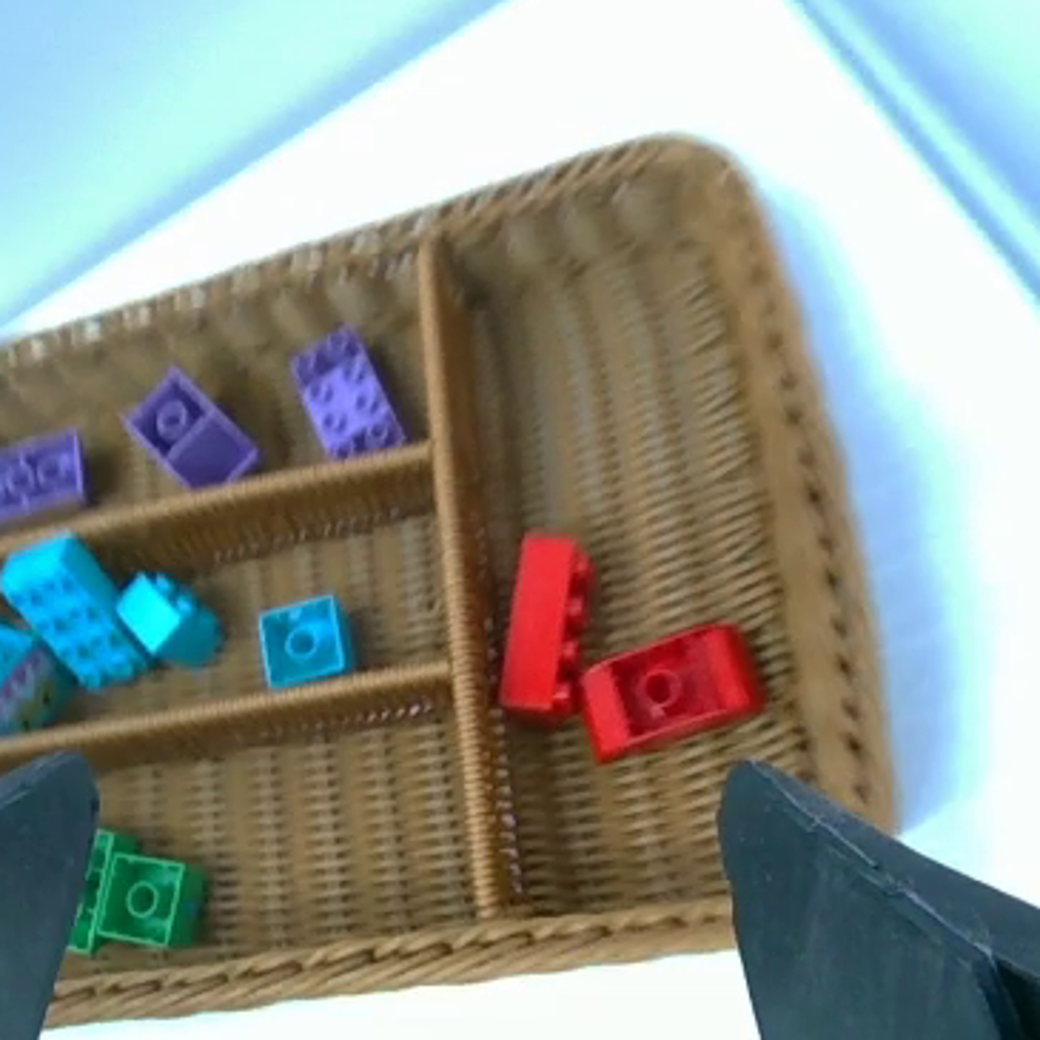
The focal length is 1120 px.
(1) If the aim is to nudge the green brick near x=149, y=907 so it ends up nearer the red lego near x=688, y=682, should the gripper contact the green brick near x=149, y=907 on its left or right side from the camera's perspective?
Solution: left
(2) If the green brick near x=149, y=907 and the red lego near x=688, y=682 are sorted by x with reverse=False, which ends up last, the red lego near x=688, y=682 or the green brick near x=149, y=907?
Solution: the red lego
